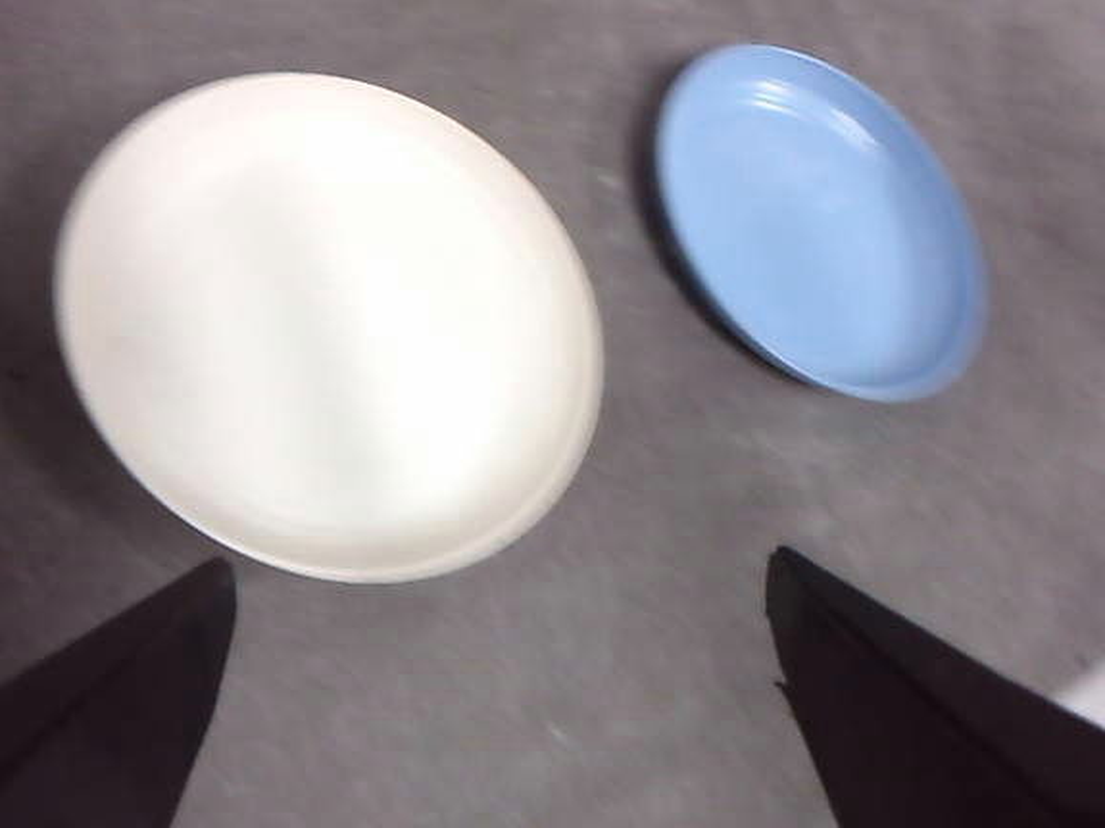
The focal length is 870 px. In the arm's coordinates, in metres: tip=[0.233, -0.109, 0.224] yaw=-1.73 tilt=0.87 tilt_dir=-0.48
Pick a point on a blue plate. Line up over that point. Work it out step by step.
Blue plate: pixel (817, 219)
Spot straight below the gripper: (295, 707)
Offset right in the image ≈ 0.258 m
Offset up in the image ≈ 0.257 m
Image right, in the arm's axes = (cos(yaw), sin(yaw)) = (cos(-1.73), sin(-1.73)) = (-0.159, -0.987)
Image up, in the arm's axes = (-sin(yaw), cos(yaw)) = (0.987, -0.159)
Move = offset right · image right + offset up · image up = 0.258 · (-0.159, -0.987) + 0.257 · (0.987, -0.159) = (0.213, -0.296) m
Goal = tip + move = (0.233, -0.109) + (0.213, -0.296) = (0.446, -0.405) m
Distance to move = √(0.213² + (-0.296)²) = 0.365 m
Lined up to begin with (within 0.02 m)? 0.365 ≥ 0.02, so no
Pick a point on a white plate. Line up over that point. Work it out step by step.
White plate: pixel (327, 317)
Spot straight below the gripper: (295, 707)
Offset right in the image ≈ -0.005 m (as if seen from straight overhead; perspective puts the point's pixel right of the landing spot)
Offset up in the image ≈ 0.142 m
Image right, in the arm's axes = (cos(yaw), sin(yaw)) = (cos(-1.73), sin(-1.73)) = (-0.159, -0.987)
Image up, in the arm's axes = (-sin(yaw), cos(yaw)) = (0.987, -0.159)
Move = offset right · image right + offset up · image up = -0.005 · (-0.159, -0.987) + 0.142 · (0.987, -0.159) = (0.141, -0.018) m
Goal = tip + move = (0.233, -0.109) + (0.141, -0.018) = (0.374, -0.127) m
Distance to move = √(0.141² + (-0.018)²) = 0.142 m
Lined up to begin with (within 0.02 m)? 0.142 ≥ 0.02, so no
